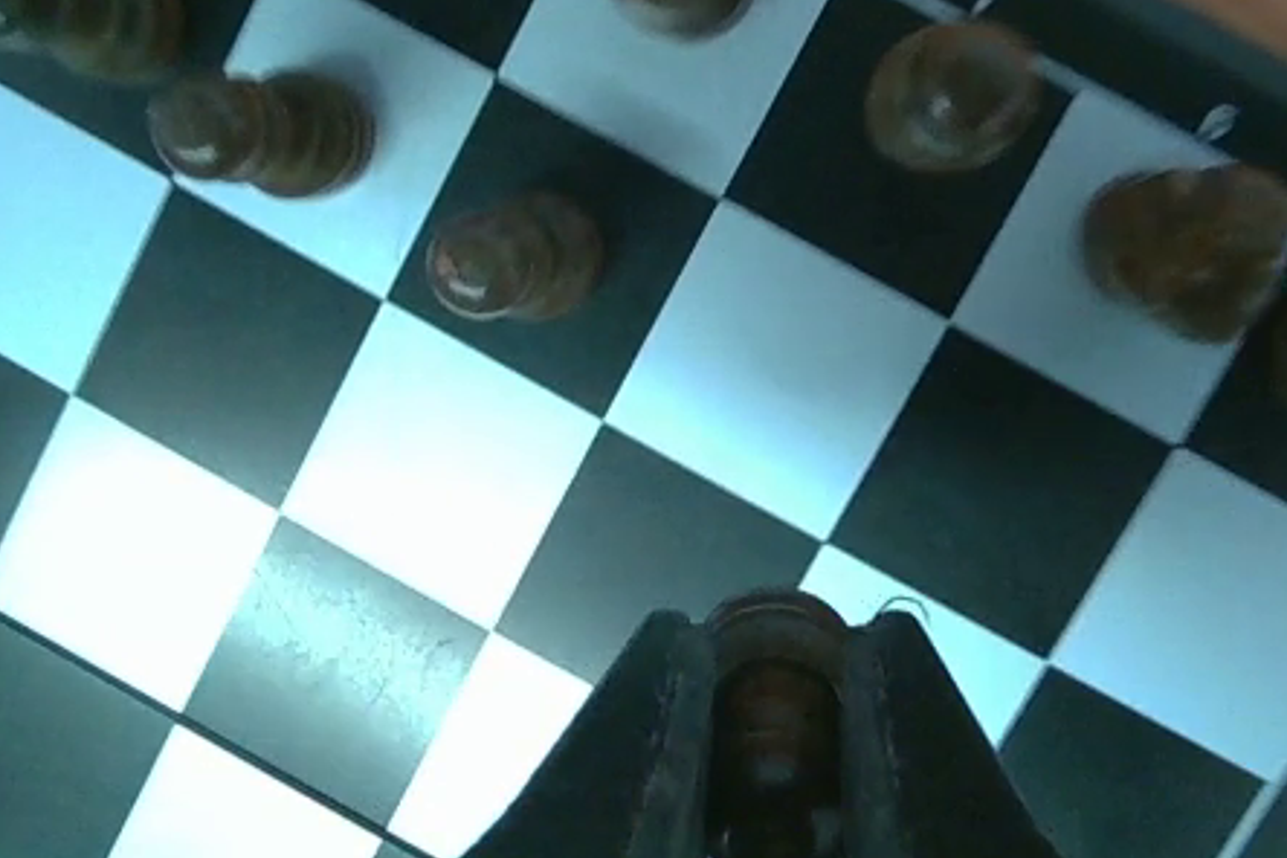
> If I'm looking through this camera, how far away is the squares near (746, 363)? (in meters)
About 0.14 m
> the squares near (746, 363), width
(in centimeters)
About 3 cm
